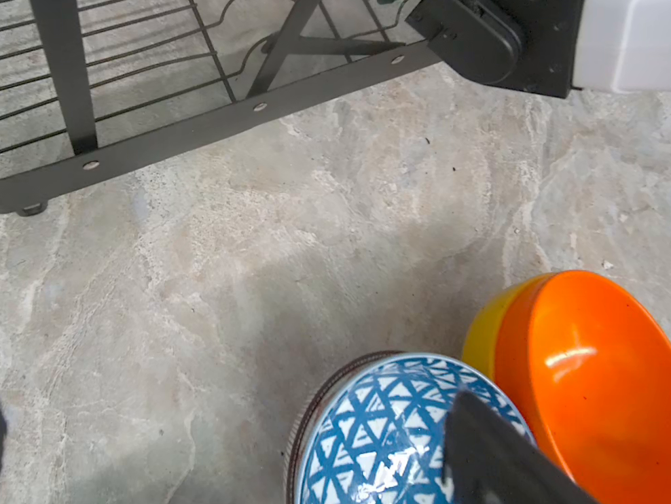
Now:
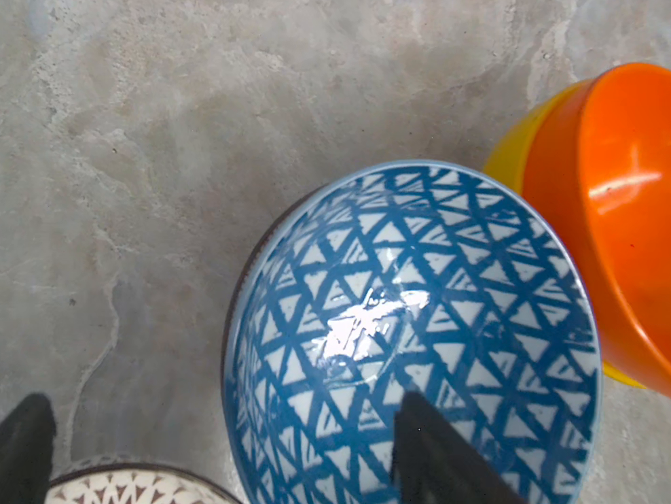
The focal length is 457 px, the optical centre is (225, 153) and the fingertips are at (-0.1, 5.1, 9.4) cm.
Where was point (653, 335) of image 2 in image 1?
[599, 474]
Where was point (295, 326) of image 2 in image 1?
[332, 461]
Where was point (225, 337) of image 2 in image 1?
[290, 479]
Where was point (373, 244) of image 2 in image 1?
[388, 397]
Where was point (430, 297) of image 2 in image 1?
[431, 440]
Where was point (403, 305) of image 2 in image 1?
[412, 447]
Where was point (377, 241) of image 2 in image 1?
[391, 395]
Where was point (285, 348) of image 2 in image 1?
[325, 479]
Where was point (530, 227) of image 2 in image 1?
[497, 400]
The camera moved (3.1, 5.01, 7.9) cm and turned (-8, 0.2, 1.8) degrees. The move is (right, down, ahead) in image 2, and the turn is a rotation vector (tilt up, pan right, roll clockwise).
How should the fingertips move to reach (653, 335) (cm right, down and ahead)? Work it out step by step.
In image 1: (599, 474)
Lens distortion: small
Without the rotation = (599, 474) rotated by (8, -0.2, -1.8) degrees = (575, 376)
Shift in x = 575 − 653 = -78 px
Pixels from centre = 575 − 225 = 350 px
Depth = (focal length × move right − pixels from centre × move ahead) / shift = (457 × 3.1 − 350 × 7.9) / (-78) = (1416.7 − 2765) / (-78) = -1348.3 / (-78) = 17.3 cm
Right of the camera ≈ 16.2 cm
Down from the camera ≈ 6.4 cm
From the fingertips = (right, down, depth) − fingertips = (16.2, 6.4, 17.3) − (-0.1, 5.1, 9.4) = (16.3, 1.3, 7.9) cm
Between the fingers? no
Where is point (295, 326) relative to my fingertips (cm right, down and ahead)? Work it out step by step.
In image 1: (332, 461)
Lens distortion: small, but non-square pixels can throw off triangulation
Estimated depth ≈ 17.1 cm
Right of the camera ≈ 2.6 cm
Down from the camera ≈ 6.1 cm
From the fingertips = (right, down, depth) − fingertips = (2.6, 6.1, 17.1) − (-0.1, 5.1, 9.4) = (2.7, 1.0, 7.7) cm
Between the fingers? no
